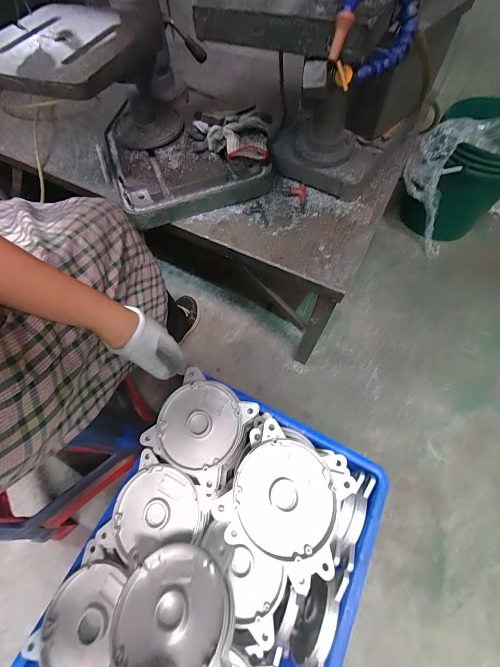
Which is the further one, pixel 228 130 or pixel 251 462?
pixel 228 130

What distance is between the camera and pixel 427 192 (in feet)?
3.216

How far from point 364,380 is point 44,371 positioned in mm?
841

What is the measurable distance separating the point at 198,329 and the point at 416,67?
2.729 feet

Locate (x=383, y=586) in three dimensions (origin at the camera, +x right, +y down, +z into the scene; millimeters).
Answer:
(300, 566, 777)

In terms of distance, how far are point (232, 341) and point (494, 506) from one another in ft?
2.606

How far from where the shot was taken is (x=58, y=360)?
1.189 feet

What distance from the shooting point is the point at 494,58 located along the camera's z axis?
2.834 ft

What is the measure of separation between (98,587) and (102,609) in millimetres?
30

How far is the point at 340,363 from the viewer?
0.970 metres

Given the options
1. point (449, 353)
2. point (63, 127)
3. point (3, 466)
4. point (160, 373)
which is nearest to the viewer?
point (3, 466)

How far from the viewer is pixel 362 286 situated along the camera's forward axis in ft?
3.528

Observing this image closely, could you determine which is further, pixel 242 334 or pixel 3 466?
pixel 242 334

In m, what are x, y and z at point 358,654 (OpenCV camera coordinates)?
(0.223, 0.661, 0.728)

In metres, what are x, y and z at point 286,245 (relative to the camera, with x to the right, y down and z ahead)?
(0.070, -0.180, 0.580)

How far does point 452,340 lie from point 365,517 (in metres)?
0.701

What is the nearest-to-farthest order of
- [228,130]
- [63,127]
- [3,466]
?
1. [3,466]
2. [228,130]
3. [63,127]

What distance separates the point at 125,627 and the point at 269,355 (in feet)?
2.245

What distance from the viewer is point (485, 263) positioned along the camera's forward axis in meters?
1.087

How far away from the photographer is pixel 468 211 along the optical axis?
106.9cm

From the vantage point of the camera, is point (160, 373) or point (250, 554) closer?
point (160, 373)

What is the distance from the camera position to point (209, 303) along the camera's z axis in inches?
41.55

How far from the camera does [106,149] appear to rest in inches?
26.83
